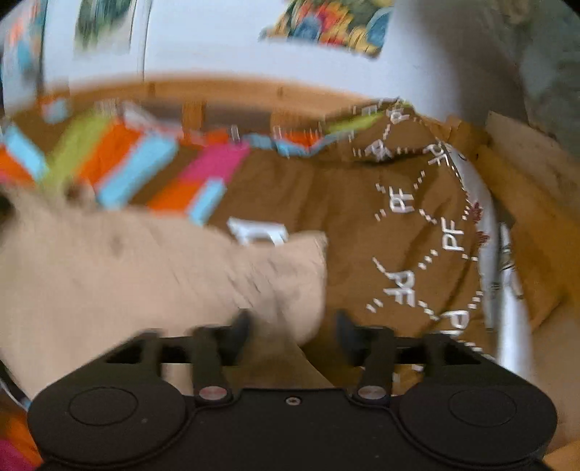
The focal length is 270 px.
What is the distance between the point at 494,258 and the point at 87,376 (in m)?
0.361

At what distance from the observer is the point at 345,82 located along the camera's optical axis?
452 millimetres

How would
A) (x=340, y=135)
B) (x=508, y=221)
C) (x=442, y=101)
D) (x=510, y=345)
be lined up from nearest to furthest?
1. (x=510, y=345)
2. (x=508, y=221)
3. (x=340, y=135)
4. (x=442, y=101)

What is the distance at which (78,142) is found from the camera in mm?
386

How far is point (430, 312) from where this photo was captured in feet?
0.704

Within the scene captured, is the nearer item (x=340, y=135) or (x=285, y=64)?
(x=340, y=135)

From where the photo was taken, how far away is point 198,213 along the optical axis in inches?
13.14

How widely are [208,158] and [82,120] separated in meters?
0.328

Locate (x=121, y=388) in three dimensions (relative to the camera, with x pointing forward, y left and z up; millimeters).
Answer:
(50, 42, -34)

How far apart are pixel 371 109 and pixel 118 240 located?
15.93 inches

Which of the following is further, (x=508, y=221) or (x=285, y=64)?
(x=285, y=64)

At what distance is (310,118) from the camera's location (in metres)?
0.440

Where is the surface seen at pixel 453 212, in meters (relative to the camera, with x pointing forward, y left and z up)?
(0.247, -0.166, 0.040)

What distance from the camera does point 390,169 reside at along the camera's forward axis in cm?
31.2

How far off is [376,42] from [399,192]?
1.150 ft

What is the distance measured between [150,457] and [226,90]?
53.6 centimetres

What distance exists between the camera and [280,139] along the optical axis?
435 millimetres

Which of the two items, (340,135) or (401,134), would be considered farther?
(340,135)

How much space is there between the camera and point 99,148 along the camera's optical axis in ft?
1.340

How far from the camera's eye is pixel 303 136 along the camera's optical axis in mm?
415

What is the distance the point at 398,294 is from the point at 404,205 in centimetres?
10.2

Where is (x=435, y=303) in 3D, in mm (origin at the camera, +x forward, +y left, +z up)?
(218, -127, -47)

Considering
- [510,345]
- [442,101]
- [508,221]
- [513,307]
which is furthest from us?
[442,101]
